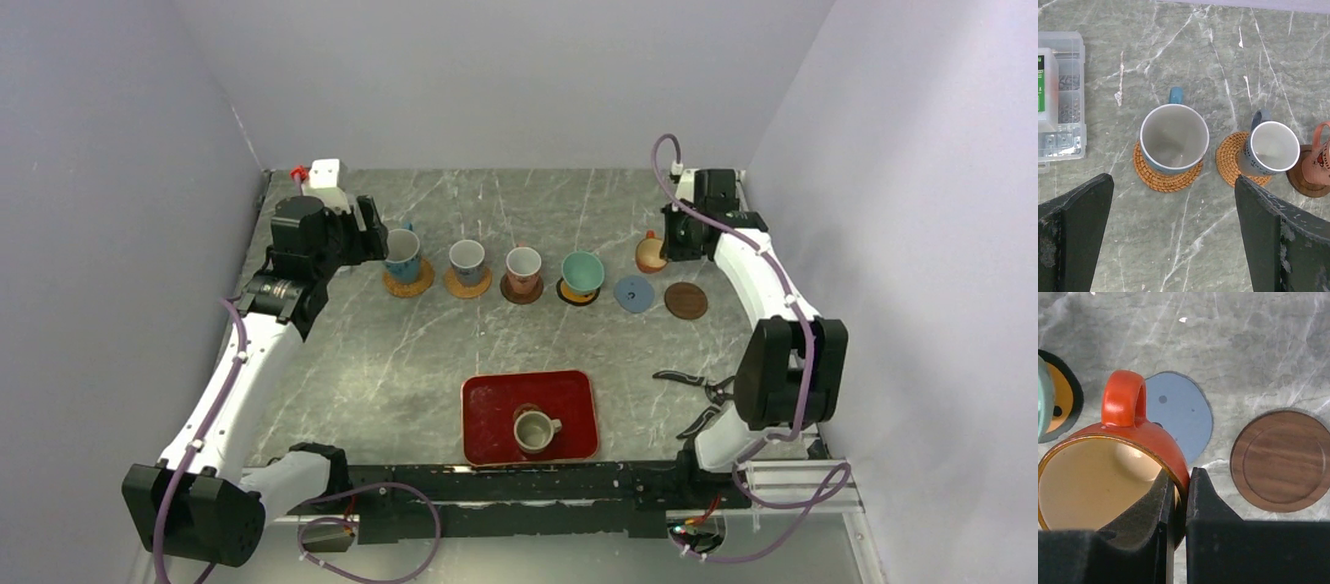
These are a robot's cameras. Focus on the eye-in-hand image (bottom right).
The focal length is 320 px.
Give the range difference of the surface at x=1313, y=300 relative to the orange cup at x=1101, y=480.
9.7 centimetres
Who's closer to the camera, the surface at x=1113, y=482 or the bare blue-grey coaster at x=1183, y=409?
the surface at x=1113, y=482
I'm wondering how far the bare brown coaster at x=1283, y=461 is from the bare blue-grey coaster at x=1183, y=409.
9.5 centimetres
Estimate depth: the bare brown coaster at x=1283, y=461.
27.1 centimetres
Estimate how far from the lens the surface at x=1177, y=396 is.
27.1 centimetres
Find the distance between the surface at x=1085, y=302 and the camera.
26.4 centimetres
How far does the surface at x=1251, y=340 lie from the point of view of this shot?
25.7 centimetres
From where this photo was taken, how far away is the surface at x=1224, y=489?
28.7 centimetres
